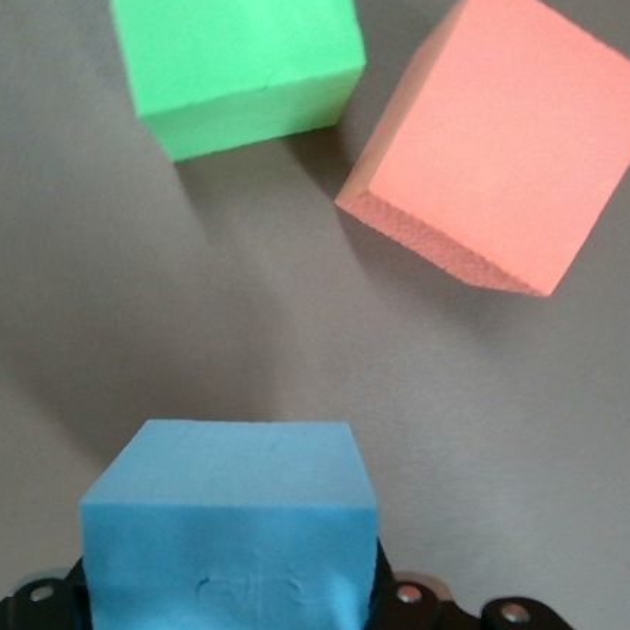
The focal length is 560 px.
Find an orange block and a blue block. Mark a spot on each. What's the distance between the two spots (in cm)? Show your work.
Orange block: at (510, 132), depth ≈ 14.6 cm
Blue block: at (231, 531), depth ≈ 10.9 cm
Gap in the image plane ≈ 11.6 cm
Depth gap = 14.6 - 10.9 = 3.7 cm
Straight-line distance = √(gap in the image plane² + depth gap²) = √(11.6² + 3.7²) = 12.2 cm
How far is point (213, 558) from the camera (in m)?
0.11
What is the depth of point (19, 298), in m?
0.21
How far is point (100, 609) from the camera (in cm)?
11.2
